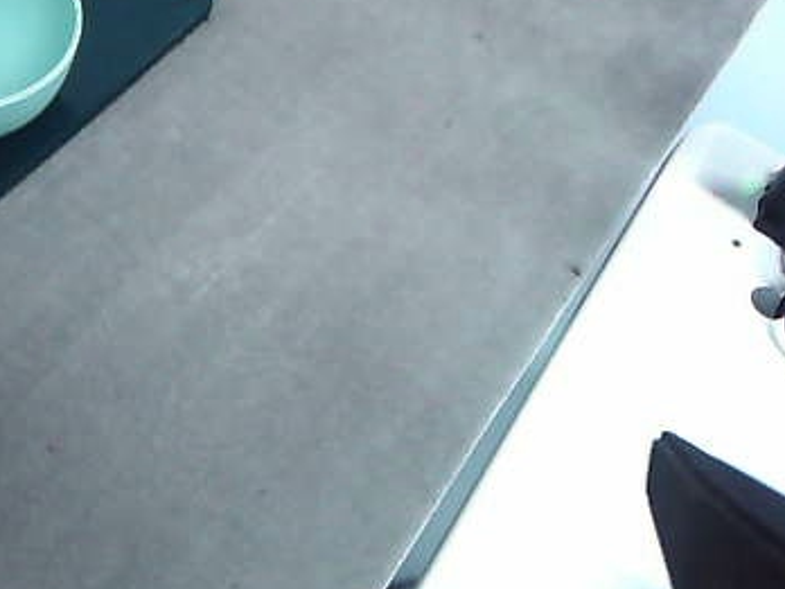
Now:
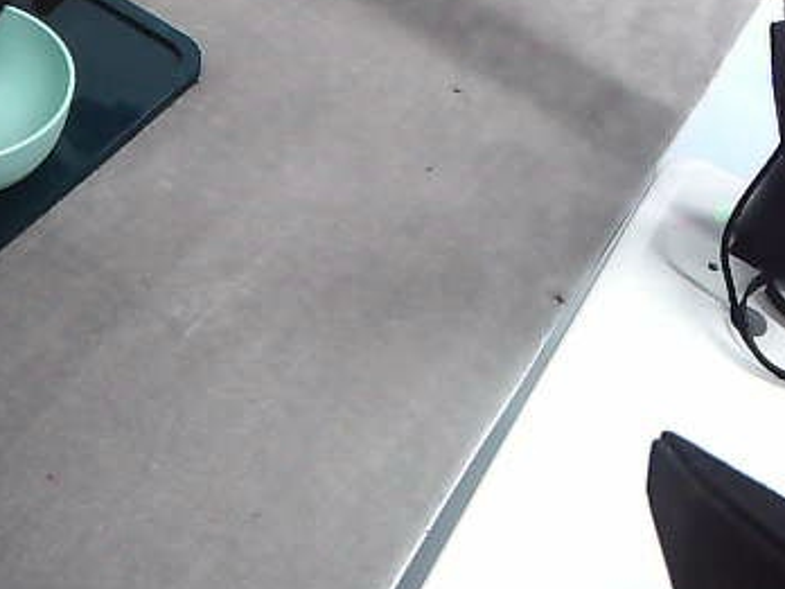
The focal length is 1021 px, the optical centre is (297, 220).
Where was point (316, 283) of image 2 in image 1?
[328, 246]
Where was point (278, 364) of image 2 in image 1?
[287, 334]
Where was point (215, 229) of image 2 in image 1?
[224, 184]
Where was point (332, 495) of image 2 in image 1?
[339, 474]
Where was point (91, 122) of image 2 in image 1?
[96, 61]
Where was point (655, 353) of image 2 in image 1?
[670, 332]
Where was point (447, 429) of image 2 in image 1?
[457, 408]
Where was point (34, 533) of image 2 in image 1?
[35, 507]
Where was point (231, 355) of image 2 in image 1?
[238, 322]
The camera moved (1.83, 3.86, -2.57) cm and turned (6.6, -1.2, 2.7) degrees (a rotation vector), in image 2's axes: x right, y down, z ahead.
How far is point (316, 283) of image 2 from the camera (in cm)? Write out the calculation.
Match in image 1: (328, 246)
Lens distortion: small
With the camera's turn undone = (328, 246) rotated by (-6.6, 1.2, -2.7) degrees = (354, 363)
Parallax in y = 363 − 283 = 80 px
Pixels from centre = 363 − 220 = 143 px
Depth = (focal length × move down − pixels from centre × move ahead) ÷ parallax = (1021 × 3.86 − 143 × (-2.57)) ÷ 80 = (3941.06 − (-367.51)) ÷ 80 = 4308.57 ÷ 80 = 53.9 cm
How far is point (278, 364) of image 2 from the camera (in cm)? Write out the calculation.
Match in image 1: (287, 334)
Lens distortion: small
With the camera's turn undone = (287, 334) rotated by (-6.6, 1.2, -2.7) degrees = (317, 455)
Parallax in y = 455 − 364 = 91 px
Pixels from centre = 455 − 220 = 235 px
Depth = (focal length × move down − pixels from centre × move ahead) ÷ parallax = (1021 × 3.86 − 235 × (-2.57)) ÷ 91 = (3941.06 − (-603.95)) ÷ 91 = 4545.01 ÷ 91 = 49.9 cm
